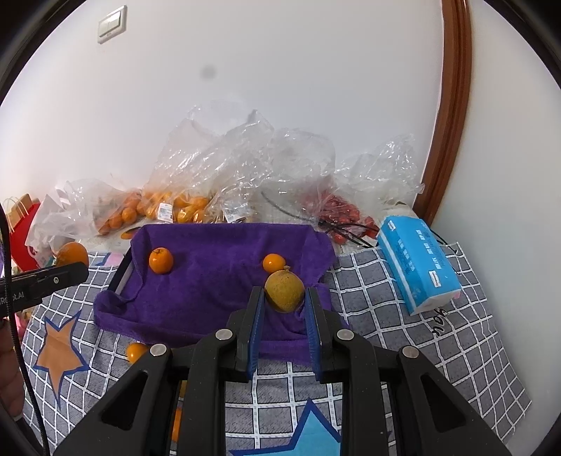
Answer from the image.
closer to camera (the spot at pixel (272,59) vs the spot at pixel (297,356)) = the spot at pixel (297,356)
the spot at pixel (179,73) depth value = 306 millimeters
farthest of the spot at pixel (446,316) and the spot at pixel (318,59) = the spot at pixel (318,59)
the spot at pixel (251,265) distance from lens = 333 millimeters
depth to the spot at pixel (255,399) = 193 millimeters
